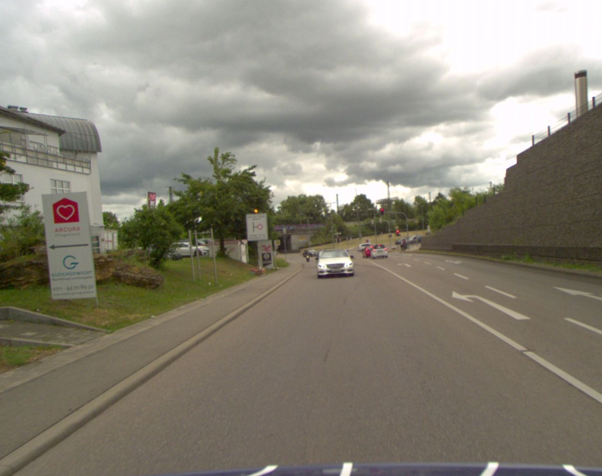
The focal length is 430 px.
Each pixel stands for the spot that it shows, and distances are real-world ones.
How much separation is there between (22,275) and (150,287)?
3.51 m

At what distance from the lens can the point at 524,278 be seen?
16.4 meters

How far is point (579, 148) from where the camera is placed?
1669cm

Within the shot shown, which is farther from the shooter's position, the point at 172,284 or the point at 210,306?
the point at 172,284

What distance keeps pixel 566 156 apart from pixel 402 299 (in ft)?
38.0

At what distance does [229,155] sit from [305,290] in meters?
19.5

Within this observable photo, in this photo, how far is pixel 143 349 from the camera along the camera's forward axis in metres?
7.44

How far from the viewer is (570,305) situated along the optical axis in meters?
9.49

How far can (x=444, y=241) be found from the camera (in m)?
45.7

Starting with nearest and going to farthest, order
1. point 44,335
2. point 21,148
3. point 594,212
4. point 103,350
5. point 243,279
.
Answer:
point 103,350 < point 44,335 < point 594,212 < point 243,279 < point 21,148

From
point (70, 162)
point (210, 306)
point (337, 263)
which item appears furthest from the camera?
point (70, 162)

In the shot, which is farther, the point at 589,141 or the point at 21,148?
the point at 21,148

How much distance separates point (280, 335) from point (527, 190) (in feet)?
65.3

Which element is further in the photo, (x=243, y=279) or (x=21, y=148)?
(x=21, y=148)

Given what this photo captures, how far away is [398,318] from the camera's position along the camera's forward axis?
9344mm

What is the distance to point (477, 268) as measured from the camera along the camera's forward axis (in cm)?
2291

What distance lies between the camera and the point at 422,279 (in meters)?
18.7

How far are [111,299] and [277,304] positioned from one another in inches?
174

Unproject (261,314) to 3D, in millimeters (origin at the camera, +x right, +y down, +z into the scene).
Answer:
(-932, 1950, 11032)

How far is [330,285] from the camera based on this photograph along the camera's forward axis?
18003mm

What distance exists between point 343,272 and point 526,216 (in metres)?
10.7

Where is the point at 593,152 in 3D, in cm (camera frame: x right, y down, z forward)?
(1136, -328, 1550)

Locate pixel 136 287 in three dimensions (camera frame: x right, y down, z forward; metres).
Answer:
(-5.03, 1.59, 14.13)
